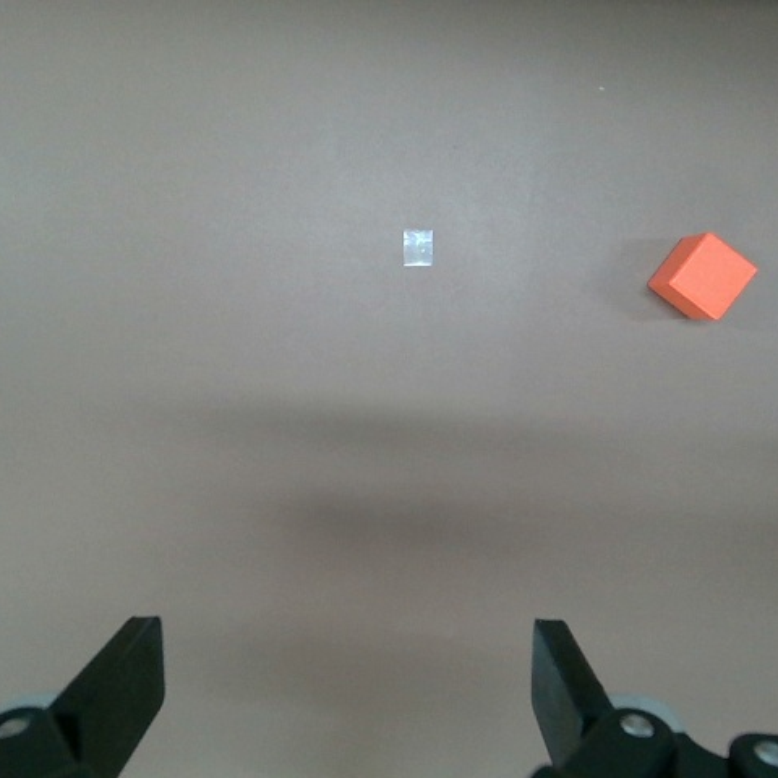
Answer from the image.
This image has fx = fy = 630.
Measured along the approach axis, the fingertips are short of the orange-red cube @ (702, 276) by 0.331 meters.
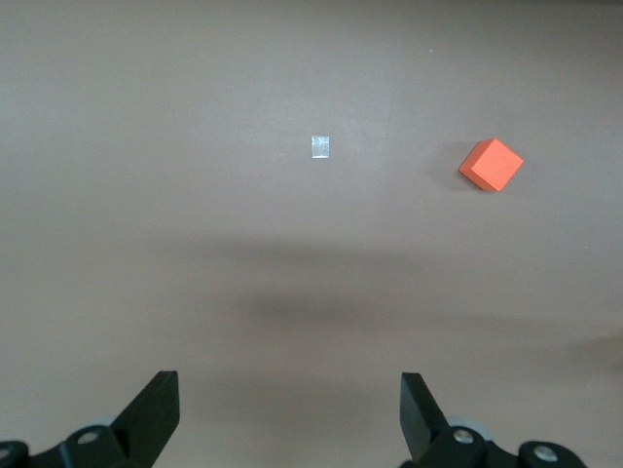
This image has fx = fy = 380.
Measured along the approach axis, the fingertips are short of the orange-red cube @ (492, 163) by 0.331 meters.
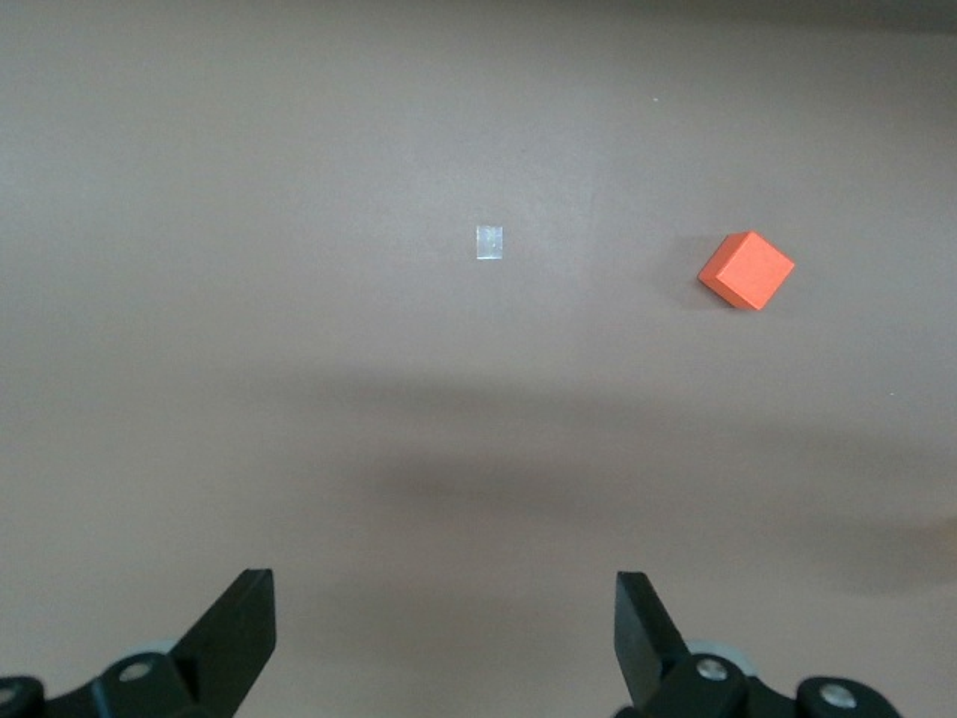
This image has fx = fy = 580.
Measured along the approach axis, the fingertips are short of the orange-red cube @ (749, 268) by 0.339 meters.
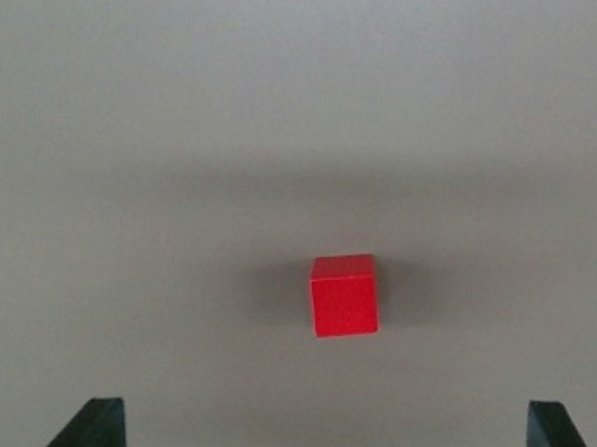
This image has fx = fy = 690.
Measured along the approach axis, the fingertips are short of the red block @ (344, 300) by 0.352 meters.
